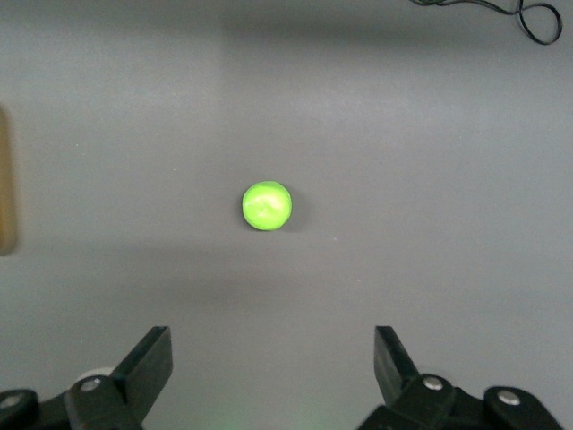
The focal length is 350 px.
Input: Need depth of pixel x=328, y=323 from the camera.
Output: 62.6 cm
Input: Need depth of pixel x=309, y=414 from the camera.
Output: 65.9 cm
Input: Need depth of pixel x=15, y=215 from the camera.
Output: 59.5 cm
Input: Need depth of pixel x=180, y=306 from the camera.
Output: 62.2 cm
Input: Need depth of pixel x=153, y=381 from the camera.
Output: 13.3 cm
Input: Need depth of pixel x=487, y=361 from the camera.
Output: 63.8 cm
